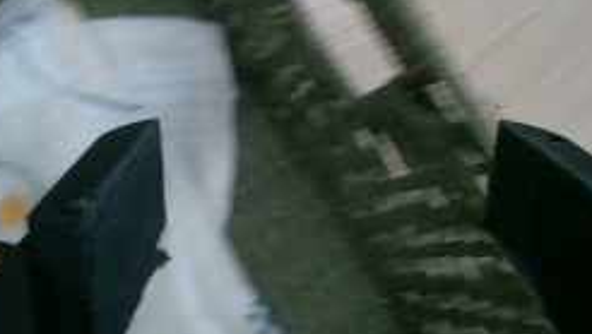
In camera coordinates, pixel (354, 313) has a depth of 237 mm.
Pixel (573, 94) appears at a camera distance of 332 mm.
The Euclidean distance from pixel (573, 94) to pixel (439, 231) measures 203 mm.
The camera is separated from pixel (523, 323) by 179 mm.
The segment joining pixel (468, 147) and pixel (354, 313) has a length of 111 mm.
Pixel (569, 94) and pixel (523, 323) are 204 mm apart.
